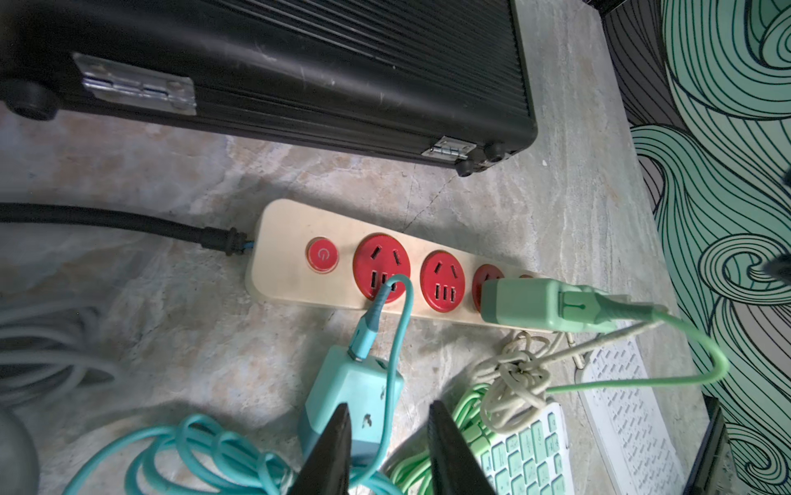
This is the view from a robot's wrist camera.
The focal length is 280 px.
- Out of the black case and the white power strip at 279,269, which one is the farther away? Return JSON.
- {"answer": "black case"}
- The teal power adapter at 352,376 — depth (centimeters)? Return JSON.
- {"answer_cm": 13.6}
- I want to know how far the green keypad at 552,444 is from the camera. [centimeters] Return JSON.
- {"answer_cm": 24.9}
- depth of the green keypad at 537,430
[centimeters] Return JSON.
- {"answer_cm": 24.1}
